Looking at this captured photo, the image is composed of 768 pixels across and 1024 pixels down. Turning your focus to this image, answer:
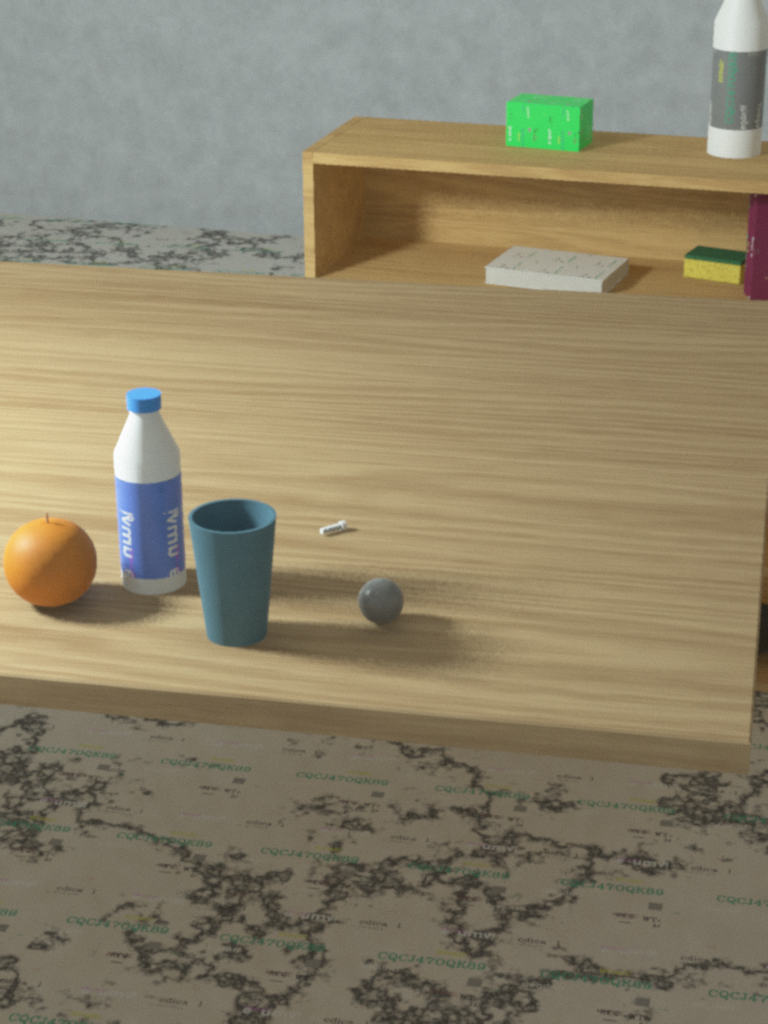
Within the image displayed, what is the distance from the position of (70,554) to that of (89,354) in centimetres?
71.0

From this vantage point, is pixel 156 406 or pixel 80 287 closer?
pixel 156 406

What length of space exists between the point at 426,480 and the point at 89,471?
1.136 ft

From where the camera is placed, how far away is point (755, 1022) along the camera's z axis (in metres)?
2.312

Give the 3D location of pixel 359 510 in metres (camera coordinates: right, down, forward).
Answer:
(-0.024, -0.001, 1.977)

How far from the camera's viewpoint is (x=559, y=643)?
1.712m

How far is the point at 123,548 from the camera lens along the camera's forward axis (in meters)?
1.800

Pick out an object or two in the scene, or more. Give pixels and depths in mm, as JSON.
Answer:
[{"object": "bottle", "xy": [149, 499], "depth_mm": 1768}]

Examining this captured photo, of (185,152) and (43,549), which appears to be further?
(185,152)

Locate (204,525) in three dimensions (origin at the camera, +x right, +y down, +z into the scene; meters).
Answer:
(-0.152, 0.011, 1.714)

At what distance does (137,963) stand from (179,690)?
0.886m

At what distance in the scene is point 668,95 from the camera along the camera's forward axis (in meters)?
4.955

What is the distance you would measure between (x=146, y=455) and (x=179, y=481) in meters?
0.045

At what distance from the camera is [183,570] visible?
1818mm

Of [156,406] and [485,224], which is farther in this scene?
[485,224]

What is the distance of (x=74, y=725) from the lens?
9.704 feet

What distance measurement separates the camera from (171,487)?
1775mm

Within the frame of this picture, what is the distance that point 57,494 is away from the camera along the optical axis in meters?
2.019
